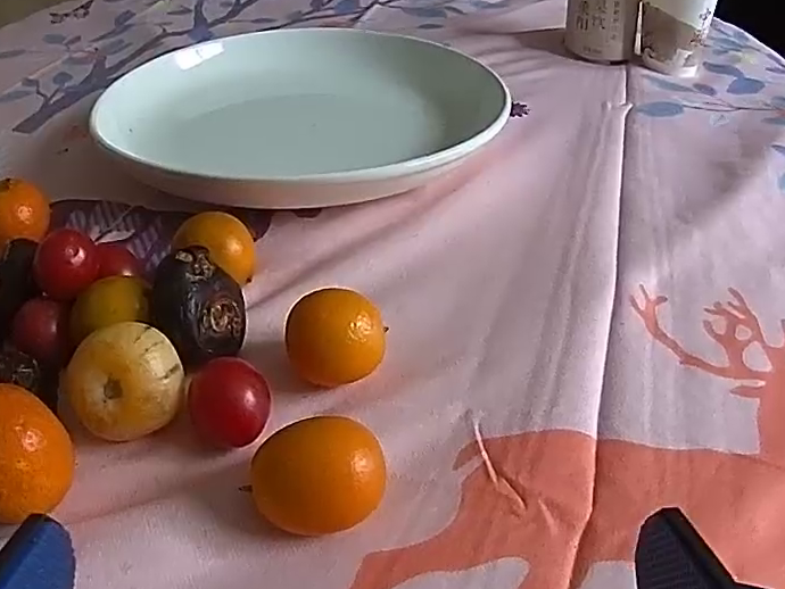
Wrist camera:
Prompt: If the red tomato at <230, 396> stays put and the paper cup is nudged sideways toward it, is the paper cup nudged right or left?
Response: Left

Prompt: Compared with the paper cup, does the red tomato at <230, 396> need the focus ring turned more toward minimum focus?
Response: Yes

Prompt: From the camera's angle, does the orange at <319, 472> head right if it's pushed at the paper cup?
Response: Yes

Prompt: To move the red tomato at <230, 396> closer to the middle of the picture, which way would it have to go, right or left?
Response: Right

